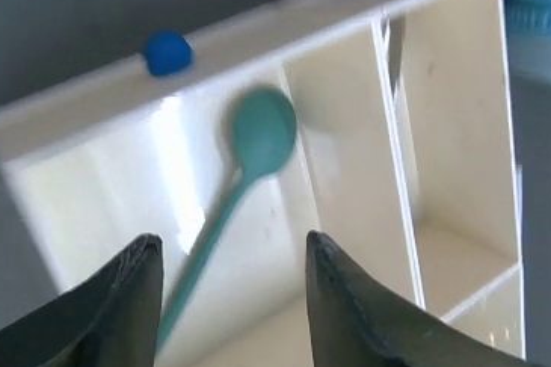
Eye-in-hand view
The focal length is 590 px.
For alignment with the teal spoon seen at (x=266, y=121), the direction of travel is right.
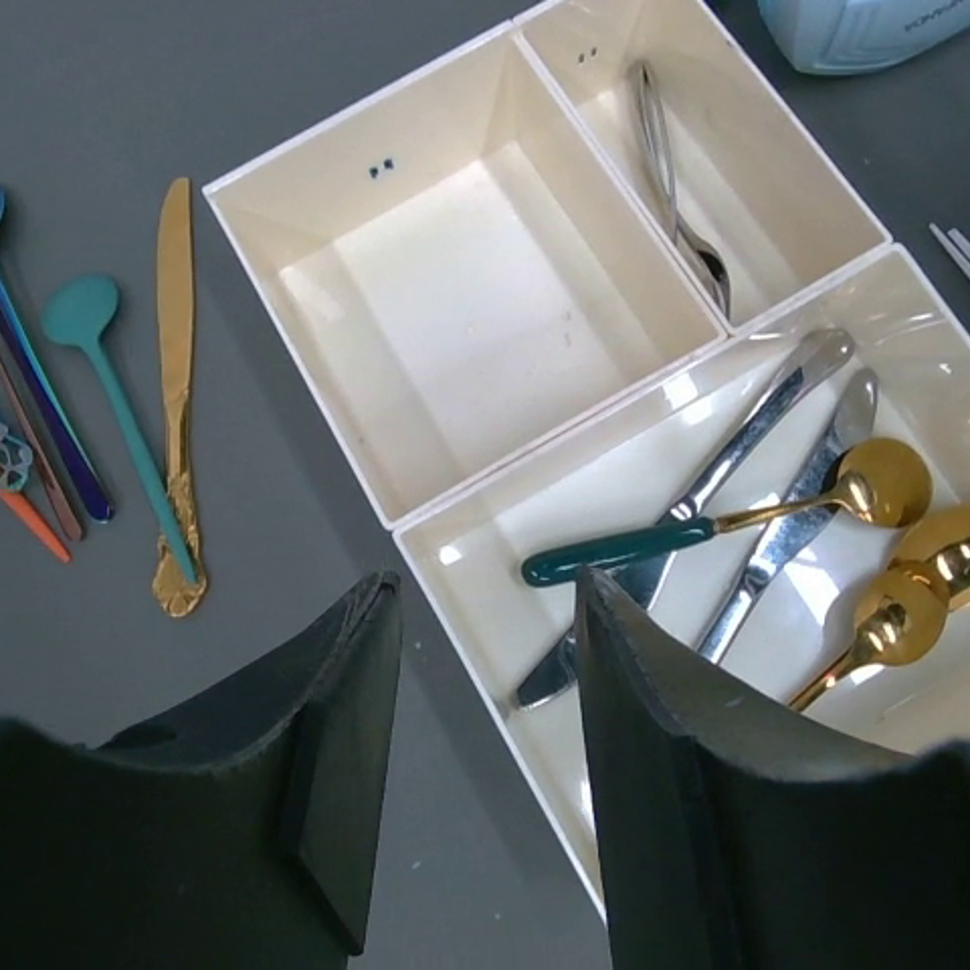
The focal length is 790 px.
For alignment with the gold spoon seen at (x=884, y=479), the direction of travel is right.
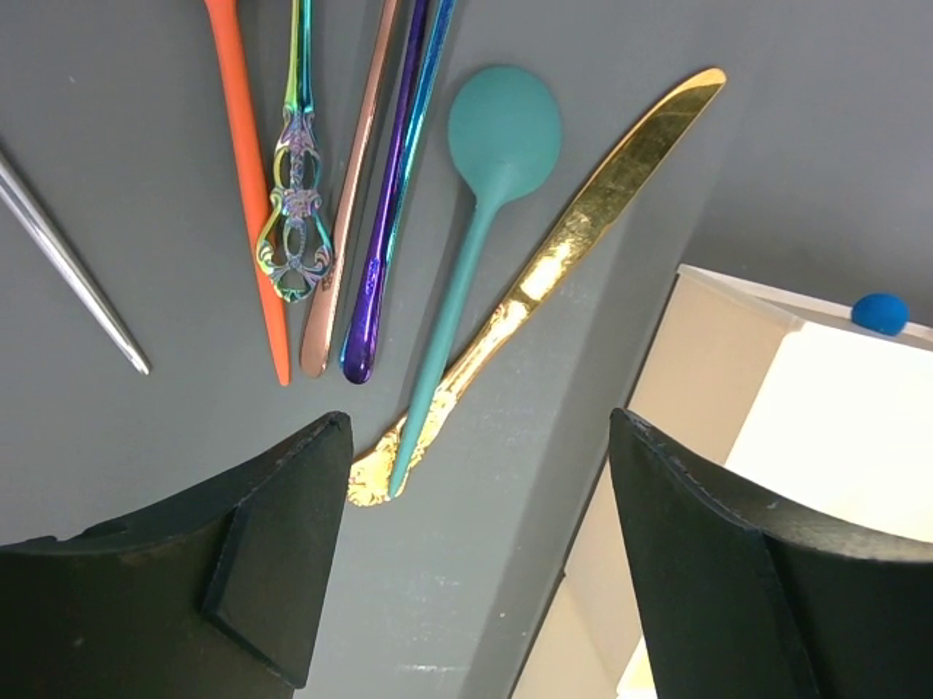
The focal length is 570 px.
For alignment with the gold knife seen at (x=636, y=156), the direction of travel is right.
